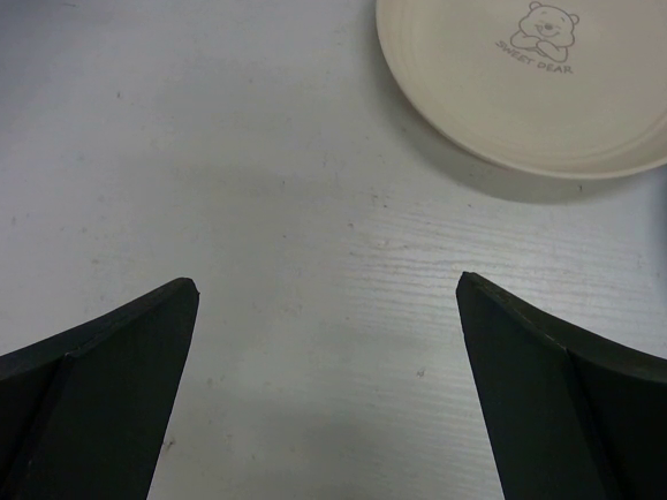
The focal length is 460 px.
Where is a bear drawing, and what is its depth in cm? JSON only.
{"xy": [545, 28], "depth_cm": 26.8}
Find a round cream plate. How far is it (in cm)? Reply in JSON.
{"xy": [555, 59], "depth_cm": 26.2}
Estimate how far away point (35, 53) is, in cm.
28.5
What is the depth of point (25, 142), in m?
0.27
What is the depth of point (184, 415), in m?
0.22
